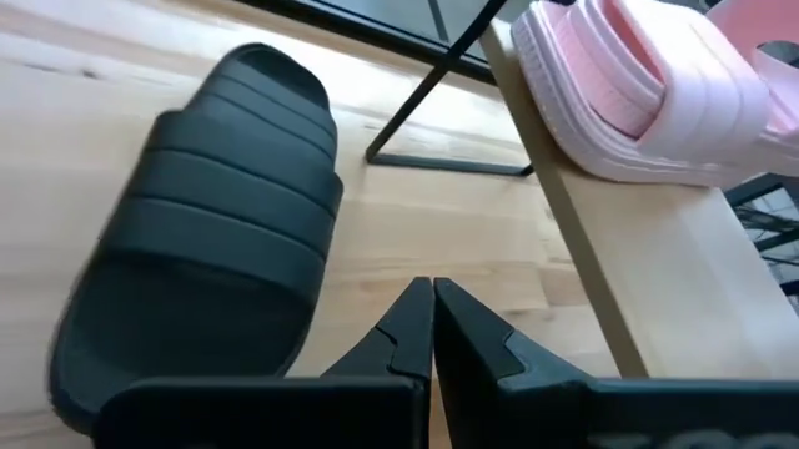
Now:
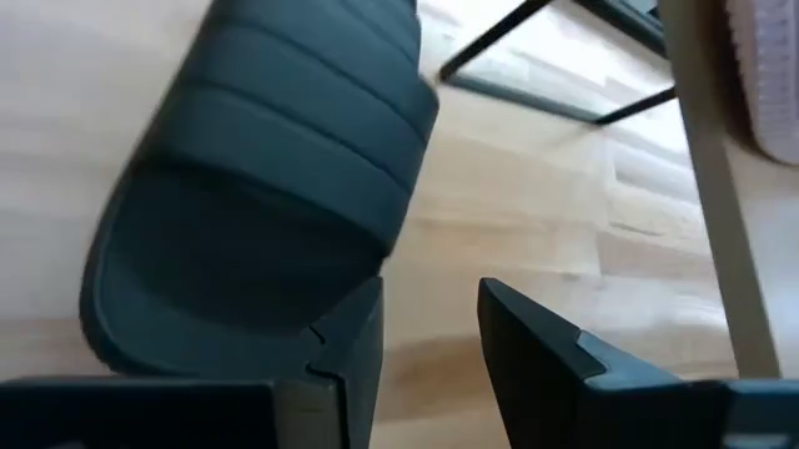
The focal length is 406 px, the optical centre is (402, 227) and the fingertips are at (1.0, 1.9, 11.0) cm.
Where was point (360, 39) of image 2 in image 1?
[266, 145]
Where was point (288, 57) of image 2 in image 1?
[207, 167]
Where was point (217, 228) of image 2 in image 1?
[163, 304]
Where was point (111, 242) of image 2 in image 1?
[73, 328]
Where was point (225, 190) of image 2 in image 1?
[166, 272]
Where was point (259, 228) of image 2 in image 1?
[198, 300]
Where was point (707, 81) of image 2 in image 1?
[535, 125]
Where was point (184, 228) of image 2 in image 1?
[135, 307]
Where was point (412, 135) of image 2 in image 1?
[321, 211]
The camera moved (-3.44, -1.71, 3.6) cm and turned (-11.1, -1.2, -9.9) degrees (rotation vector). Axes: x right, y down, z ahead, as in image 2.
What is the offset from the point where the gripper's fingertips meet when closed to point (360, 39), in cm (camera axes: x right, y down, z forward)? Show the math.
In image 1: (266, 145)
Lens distortion: small
Without the rotation = (266, 145) rotated by (11.1, 1.2, 9.9) degrees = (291, 36)
Parallax in x = 291 - 360 = -69 px
Pixels from centre = 291 - 402 = -111 px
Depth = (focal length · move right - pixels from centre · move ahead) / parallax = (406 · (-3.44) - (-111) · 3.6) / (-69) = (-1396.64 - (-399.6)) / (-69) = -997.04 / (-69) = 14.4 cm
Right of the camera = (x - centre x) · depth / focal length = (360 - 402) · 14.4 / 406 = -1.5 cm
Down from the camera = (y - centre y) · depth / focal length = (39 - 227) · 14.4 / 406 = -6.7 cm
Offset = (right, down, depth) - fingertips = (-1.5, -6.7, 14.4) - (1.0, 1.9, 11.0) = (-2.5, -8.6, 3.4) cm
Between the fingers? no
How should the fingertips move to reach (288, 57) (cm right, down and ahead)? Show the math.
In image 1: (207, 167)
Lens distortion: small
Without the rotation = (207, 167) rotated by (11.1, 1.2, 9.9) degrees = (227, 50)
Parallax in x = 227 - 288 = -61 px
Pixels from centre = 227 - 402 = -175 px
Depth = (focal length · move right - pixels from centre · move ahead) / parallax = (406 · (-3.44) - (-175) · 3.6) / (-61) = (-1396.64 - (-630)) / (-61) = -766.64 / (-61) = 12.6 cm
Right of the camera = (x - centre x) · depth / focal length = (288 - 402) · 12.6 / 406 = -3.5 cm
Down from the camera = (y - centre y) · depth / focal length = (57 - 227) · 12.6 / 406 = -5.3 cm
Offset = (right, down, depth) - fingertips = (-3.5, -5.3, 12.6) - (1.0, 1.9, 11.0) = (-4.5, -7.2, 1.6) cm
Between the fingers? no
